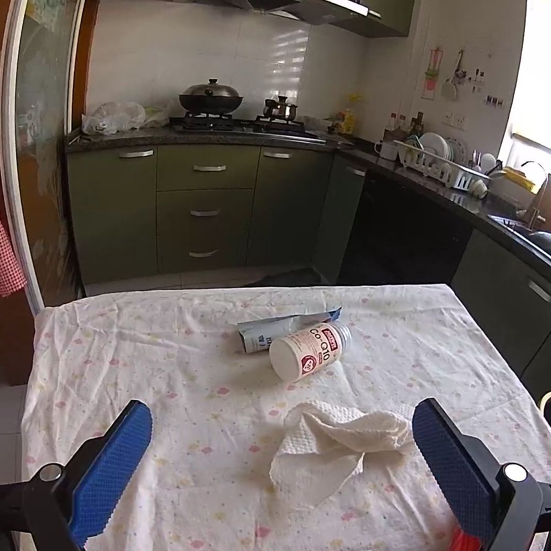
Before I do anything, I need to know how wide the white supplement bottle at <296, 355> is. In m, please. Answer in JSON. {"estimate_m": 0.044}
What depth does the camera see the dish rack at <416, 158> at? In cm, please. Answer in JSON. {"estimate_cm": 130.4}
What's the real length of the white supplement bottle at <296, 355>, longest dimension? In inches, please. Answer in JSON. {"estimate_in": 3.6}
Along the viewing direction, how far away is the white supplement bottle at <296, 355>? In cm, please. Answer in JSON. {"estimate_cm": 30.5}
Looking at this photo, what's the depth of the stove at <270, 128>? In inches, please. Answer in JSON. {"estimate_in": 58.3}
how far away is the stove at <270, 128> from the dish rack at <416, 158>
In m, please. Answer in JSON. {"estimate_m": 0.755}
